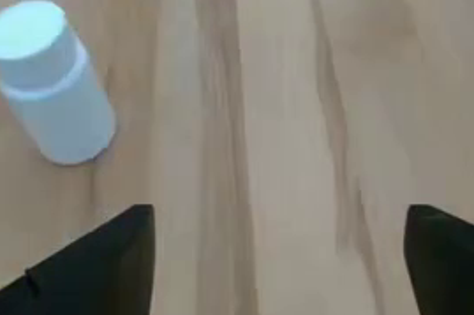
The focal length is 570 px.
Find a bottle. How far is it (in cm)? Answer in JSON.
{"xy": [34, 48], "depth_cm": 22.5}
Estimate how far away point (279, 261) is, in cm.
23.1
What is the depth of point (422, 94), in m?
0.27
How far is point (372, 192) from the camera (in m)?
0.24
